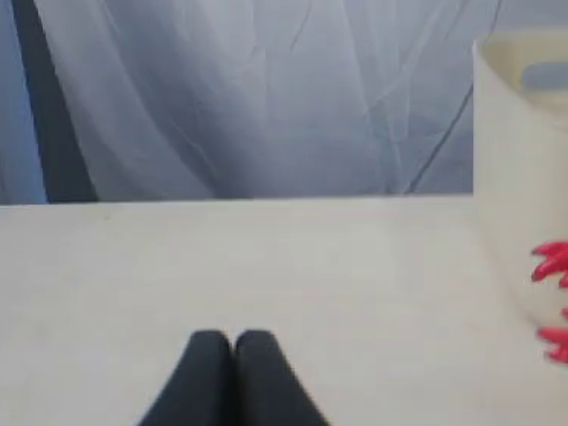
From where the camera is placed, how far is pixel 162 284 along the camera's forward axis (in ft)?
1.869

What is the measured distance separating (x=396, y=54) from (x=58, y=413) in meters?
0.519

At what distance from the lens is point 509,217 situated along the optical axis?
20.61 inches

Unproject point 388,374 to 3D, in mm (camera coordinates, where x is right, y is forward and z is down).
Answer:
(63, 471, 98)

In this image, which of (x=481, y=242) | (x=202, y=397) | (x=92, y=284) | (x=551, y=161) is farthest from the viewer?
(x=481, y=242)

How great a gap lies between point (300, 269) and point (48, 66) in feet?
1.535

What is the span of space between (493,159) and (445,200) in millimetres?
157

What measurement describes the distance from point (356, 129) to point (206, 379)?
2.486 feet

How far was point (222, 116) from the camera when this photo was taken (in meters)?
0.862

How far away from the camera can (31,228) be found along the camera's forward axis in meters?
0.664

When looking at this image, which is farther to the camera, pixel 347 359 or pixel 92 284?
pixel 92 284

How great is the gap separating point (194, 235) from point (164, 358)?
0.169 meters

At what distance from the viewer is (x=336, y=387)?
0.461 metres

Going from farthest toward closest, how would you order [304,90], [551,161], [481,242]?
[304,90], [481,242], [551,161]

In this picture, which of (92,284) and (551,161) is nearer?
(551,161)

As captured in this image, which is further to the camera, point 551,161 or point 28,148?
point 28,148

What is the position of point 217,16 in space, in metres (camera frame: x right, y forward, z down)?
(-0.071, 0.801, -0.213)

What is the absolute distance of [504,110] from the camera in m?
0.498

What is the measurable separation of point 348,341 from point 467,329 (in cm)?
7.9

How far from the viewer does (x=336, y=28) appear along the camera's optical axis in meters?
0.790

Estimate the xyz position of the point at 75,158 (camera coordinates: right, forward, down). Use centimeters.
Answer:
(-26.4, 93.4, -6.9)

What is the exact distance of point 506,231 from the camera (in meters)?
0.534

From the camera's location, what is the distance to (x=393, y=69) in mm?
804
